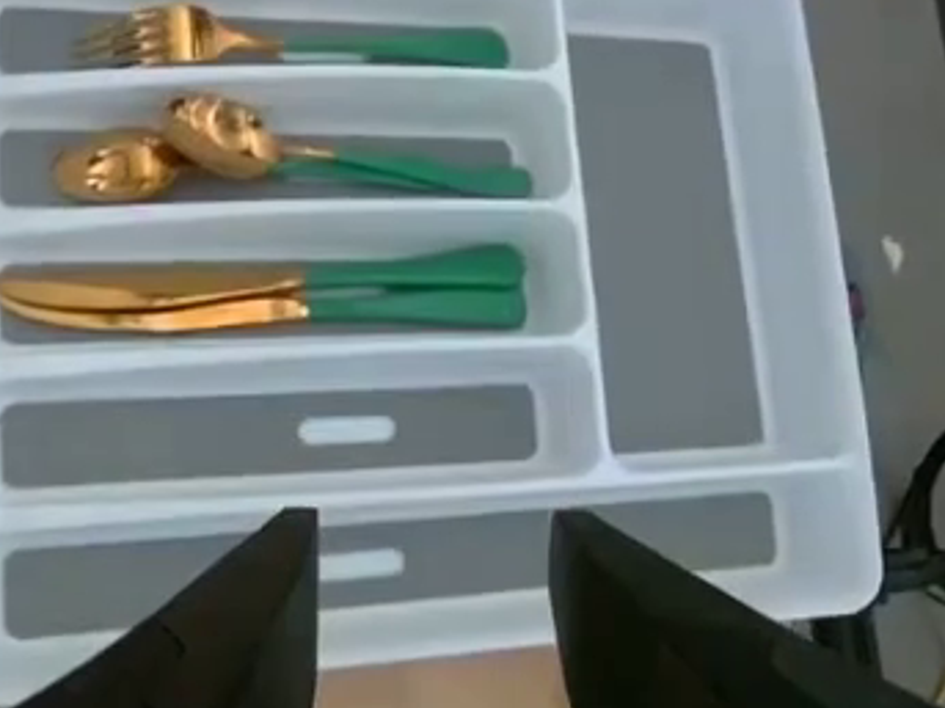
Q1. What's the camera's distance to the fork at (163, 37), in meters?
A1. 0.377 meters.

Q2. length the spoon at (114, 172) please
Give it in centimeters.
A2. 5.6 centimeters.

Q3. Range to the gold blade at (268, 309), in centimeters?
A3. 38.5 centimeters.

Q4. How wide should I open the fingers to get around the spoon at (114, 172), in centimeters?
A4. 3.1 centimeters.

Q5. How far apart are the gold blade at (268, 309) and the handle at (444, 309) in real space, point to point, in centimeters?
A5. 7.8 centimeters.

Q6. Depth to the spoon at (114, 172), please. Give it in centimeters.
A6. 37.9 centimeters.

